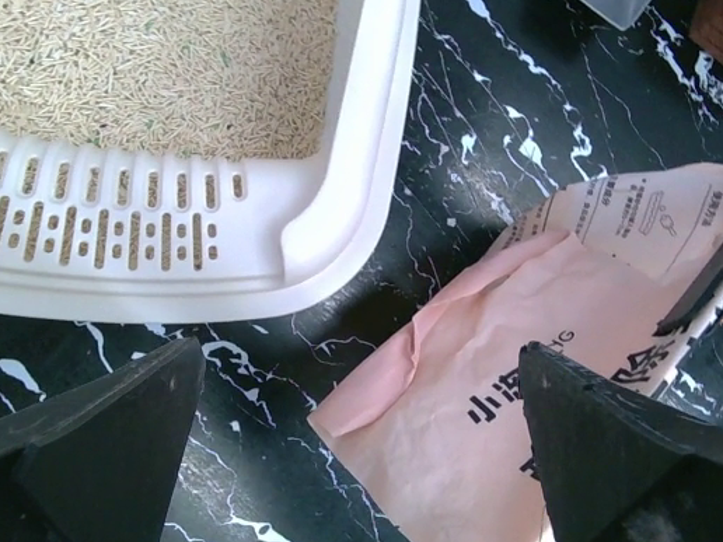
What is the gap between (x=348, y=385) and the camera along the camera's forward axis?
0.816ft

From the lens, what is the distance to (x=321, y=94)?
336mm

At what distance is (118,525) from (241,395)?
231mm

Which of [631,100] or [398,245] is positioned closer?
[398,245]

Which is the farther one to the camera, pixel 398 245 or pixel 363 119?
pixel 398 245

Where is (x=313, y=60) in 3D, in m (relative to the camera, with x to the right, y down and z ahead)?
(-0.029, -0.128, 0.335)

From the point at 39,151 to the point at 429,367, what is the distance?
19.7cm

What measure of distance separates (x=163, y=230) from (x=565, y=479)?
18.8cm

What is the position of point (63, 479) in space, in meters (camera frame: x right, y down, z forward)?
(-0.045, 0.032, 0.082)

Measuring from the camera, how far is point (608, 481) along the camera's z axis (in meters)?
0.09

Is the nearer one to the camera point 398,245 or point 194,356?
point 194,356

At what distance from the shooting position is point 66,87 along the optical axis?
0.30 meters

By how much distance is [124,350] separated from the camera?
31.2 cm

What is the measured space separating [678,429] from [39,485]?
0.10 meters

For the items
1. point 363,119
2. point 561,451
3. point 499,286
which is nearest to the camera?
point 561,451

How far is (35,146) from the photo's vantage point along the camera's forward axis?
0.782 feet

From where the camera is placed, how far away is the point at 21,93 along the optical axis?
0.29 metres

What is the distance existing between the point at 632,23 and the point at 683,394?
273 mm

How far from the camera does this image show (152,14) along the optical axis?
1.015 feet

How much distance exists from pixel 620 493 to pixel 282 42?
0.31m

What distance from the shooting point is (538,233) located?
317 millimetres

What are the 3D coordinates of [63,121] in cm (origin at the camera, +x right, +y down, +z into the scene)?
(-16.2, -8.1, 29.6)

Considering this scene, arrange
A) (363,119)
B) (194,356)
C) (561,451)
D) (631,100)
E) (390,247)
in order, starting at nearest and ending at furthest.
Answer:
(561,451), (194,356), (363,119), (390,247), (631,100)
